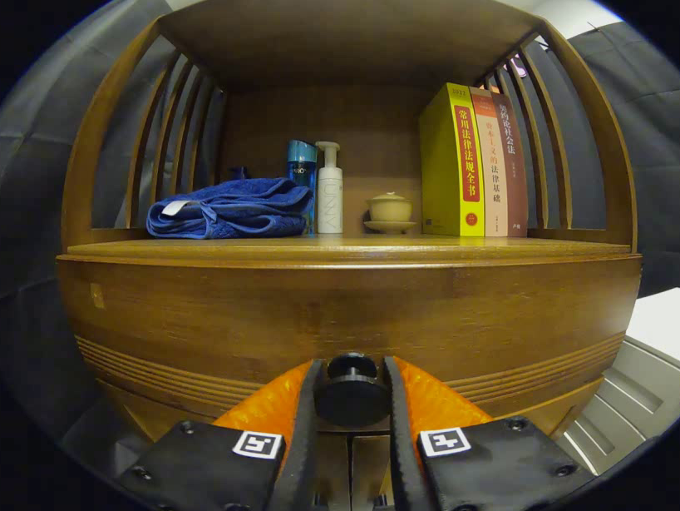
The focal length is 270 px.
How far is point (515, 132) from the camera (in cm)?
33.6
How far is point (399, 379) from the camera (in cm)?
11.5
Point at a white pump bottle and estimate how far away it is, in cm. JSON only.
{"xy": [330, 175], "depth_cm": 45.8}
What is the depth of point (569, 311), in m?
0.159
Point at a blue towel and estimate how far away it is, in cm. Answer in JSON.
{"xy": [252, 205], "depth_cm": 24.8}
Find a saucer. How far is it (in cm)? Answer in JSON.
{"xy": [389, 226], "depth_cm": 44.0}
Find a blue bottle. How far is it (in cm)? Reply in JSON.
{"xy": [300, 150], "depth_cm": 42.1}
